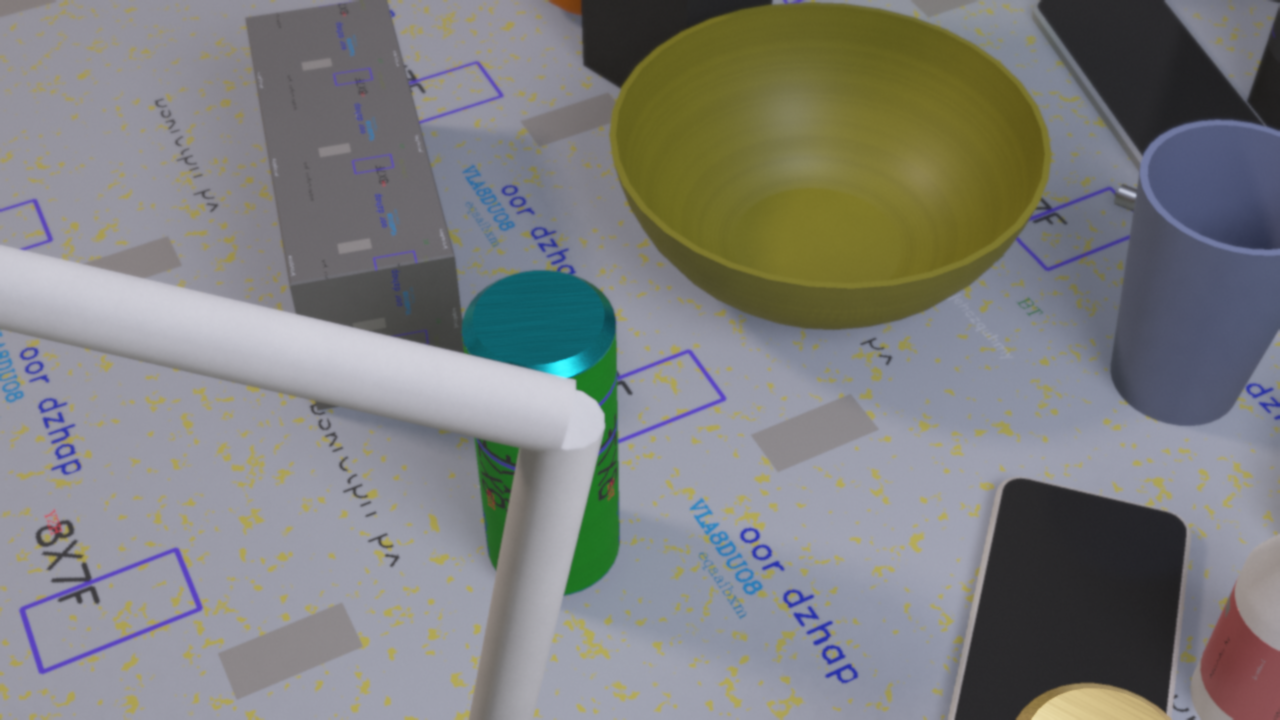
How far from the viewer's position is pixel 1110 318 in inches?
29.48

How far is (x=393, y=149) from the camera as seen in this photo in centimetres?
70.9

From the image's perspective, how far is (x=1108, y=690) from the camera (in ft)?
1.528

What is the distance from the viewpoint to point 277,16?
0.773 metres

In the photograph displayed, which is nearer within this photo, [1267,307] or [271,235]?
[1267,307]

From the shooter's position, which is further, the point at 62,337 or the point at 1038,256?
the point at 1038,256

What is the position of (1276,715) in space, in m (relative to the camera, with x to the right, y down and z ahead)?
(0.224, 0.125, 0.582)

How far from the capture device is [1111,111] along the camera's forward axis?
83.5 cm

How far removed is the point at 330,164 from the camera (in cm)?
70.3

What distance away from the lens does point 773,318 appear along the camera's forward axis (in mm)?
700

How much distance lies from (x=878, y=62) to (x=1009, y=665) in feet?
1.033

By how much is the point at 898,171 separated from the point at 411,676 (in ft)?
1.131

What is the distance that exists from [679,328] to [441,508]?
0.142 m

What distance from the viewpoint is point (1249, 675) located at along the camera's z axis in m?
0.575

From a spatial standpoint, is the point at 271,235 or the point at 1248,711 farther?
the point at 271,235

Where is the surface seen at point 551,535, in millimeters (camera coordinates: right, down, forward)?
(-14, 28, 262)

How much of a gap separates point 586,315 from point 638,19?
0.294 m
